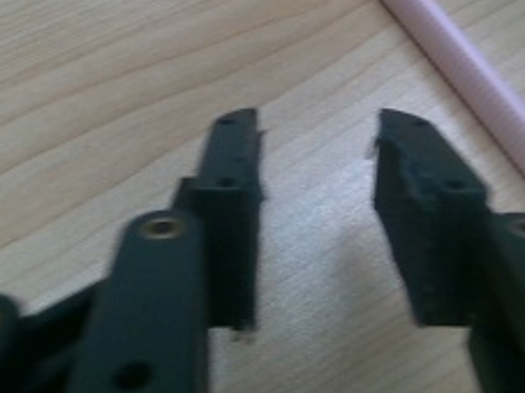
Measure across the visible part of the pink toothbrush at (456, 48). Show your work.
Actual size ≈ 1.2 cm
Opposite edges: (437, 65), (467, 39)
Size in pixels = √((467 - 437)² + (65 - 39)²) = 40 px
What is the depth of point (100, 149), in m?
0.132
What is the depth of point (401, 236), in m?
0.092
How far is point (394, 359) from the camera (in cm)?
11.2
